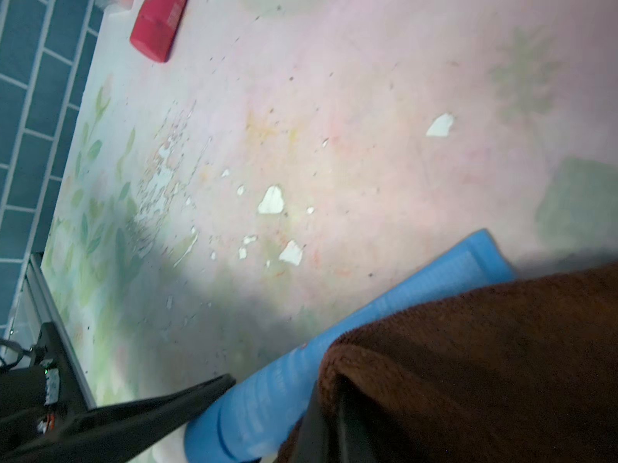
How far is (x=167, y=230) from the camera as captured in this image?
236mm

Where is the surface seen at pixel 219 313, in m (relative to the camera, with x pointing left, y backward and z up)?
(0.061, -0.181, -0.053)

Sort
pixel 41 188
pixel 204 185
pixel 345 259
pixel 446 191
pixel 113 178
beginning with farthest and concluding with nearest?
1. pixel 41 188
2. pixel 113 178
3. pixel 204 185
4. pixel 345 259
5. pixel 446 191

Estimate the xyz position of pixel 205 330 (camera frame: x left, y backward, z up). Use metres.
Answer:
(0.073, -0.187, -0.066)

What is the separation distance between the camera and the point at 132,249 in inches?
10.71

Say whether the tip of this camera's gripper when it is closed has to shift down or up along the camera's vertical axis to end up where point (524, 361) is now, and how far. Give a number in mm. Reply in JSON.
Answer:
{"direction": "up", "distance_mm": 18}

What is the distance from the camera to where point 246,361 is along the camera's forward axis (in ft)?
0.526

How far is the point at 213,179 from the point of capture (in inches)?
8.06

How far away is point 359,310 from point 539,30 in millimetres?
124

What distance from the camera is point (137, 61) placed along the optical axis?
0.326 m

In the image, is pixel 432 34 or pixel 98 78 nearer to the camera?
pixel 432 34

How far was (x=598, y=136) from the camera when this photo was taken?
8.1cm

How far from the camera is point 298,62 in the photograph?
0.553 feet

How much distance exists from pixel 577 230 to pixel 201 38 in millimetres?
295

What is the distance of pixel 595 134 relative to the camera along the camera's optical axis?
0.267ft

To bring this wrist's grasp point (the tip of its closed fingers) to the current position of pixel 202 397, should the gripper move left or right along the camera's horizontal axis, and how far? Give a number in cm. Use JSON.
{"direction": "left", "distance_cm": 5.6}

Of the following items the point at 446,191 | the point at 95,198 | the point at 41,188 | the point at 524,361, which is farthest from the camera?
the point at 41,188

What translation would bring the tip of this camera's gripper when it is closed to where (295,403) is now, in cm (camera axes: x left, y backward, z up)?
(1.1, -0.4, -0.8)

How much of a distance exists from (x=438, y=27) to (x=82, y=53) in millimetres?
610

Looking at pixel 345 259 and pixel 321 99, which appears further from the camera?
pixel 321 99

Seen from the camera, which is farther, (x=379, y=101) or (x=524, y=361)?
(x=379, y=101)

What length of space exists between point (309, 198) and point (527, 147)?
3.88 inches

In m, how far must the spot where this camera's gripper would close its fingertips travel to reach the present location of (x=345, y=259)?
0.055

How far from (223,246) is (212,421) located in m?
0.099

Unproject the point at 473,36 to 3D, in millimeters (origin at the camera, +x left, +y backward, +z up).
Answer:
(-70, -109, 78)

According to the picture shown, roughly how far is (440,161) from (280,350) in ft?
0.398

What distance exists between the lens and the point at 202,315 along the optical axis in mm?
192
